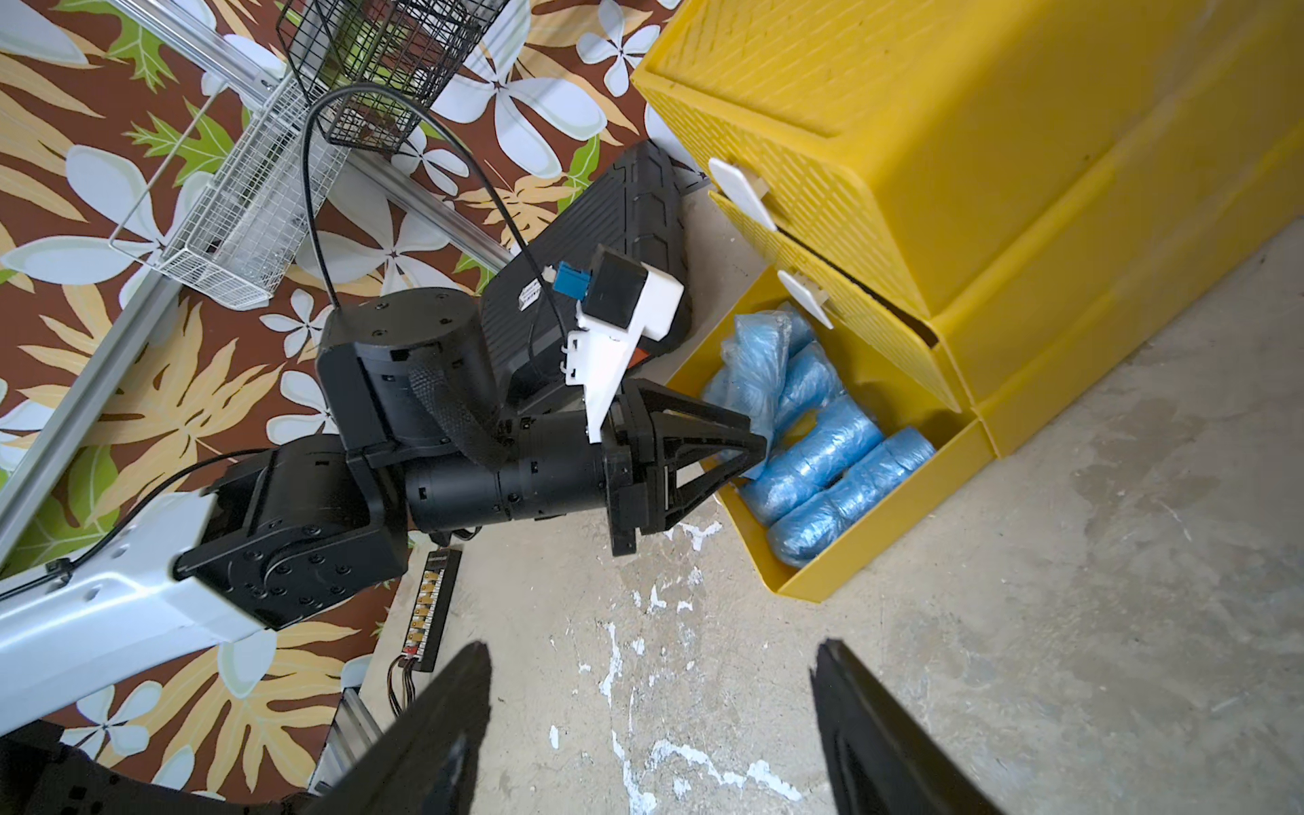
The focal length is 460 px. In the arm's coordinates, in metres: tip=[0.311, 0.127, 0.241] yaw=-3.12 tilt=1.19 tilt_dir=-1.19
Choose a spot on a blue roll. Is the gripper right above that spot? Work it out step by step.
Blue roll: pixel (808, 530)
Going straight down, the gripper lands at: (939, 710)
Error right in the picture: about -0.036 m
Error up in the picture: about 0.088 m
Picture right, in the arm's axes = (cos(yaw), sin(yaw)) = (cos(-3.12), sin(-3.12)) = (-1.000, -0.022)
Picture up, in the arm's axes = (-sin(yaw), cos(yaw)) = (0.022, -1.000)
Move = error right * picture right + error up * picture up = -0.036 * (-1.000, -0.022) + 0.088 * (0.022, -1.000) = (0.038, -0.087) m
Goal = tip + move = (0.311, 0.127) + (0.038, -0.087) = (0.349, 0.040) m
Length of the move = sqrt(0.038^2 + (-0.087)^2) = 0.095 m
Lined up (within 0.02 m)? 0.095 >= 0.02, so no
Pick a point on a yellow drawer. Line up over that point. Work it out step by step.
Yellow drawer: pixel (917, 120)
Going straight down, the gripper lands at: (939, 710)
Error right in the picture: about 0.081 m (as if seen from straight overhead; perspective puts the point's pixel left of the landing spot)
Error up in the picture: about 0.107 m
Picture right, in the arm's axes = (cos(yaw), sin(yaw)) = (cos(-3.12), sin(-3.12)) = (-1.000, -0.022)
Picture up, in the arm's axes = (-sin(yaw), cos(yaw)) = (0.022, -1.000)
Move = error right * picture right + error up * picture up = 0.081 * (-1.000, -0.022) + 0.107 * (0.022, -1.000) = (-0.079, -0.109) m
Goal = tip + move = (0.311, 0.127) + (-0.079, -0.109) = (0.232, 0.018) m
Length of the move = sqrt((-0.079)^2 + (-0.109)^2) = 0.135 m
Lined up to begin with (within 0.02 m)? 0.135 >= 0.02, so no
